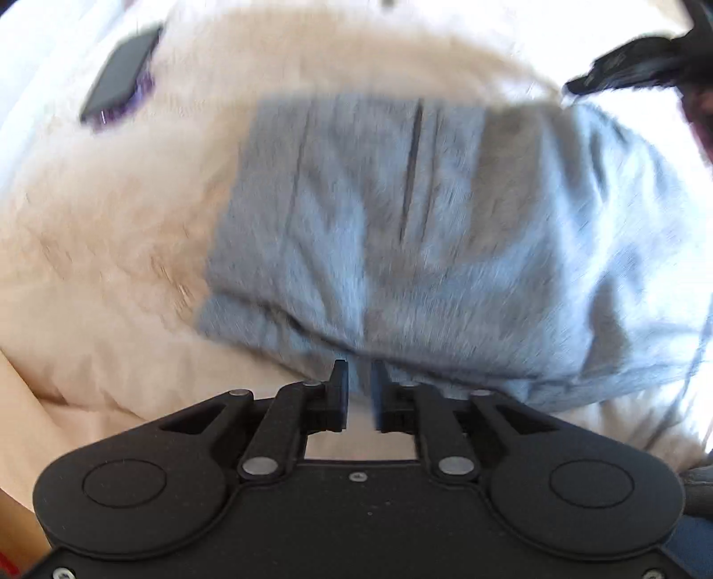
Prompt: Pick the farther one: pixel (587, 441) or pixel (363, 91).
Response: Pixel (363, 91) is further away.

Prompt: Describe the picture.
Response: A black gripper is over a grey garment lying on a cream, fuzzy-looking cover, with a dark phone-like object at the upper left and part of another black gripper at the upper right.

Prompt: Tell me the distance from the viewpoint to pixel (277, 324). (Unit: cm)
Response: Its depth is about 16.9 centimeters.

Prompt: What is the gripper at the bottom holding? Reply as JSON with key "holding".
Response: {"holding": null}

Prompt: What's the range from the camera to the grey pants near (424, 232) in cm?
Response: Its depth is about 16.9 centimeters.

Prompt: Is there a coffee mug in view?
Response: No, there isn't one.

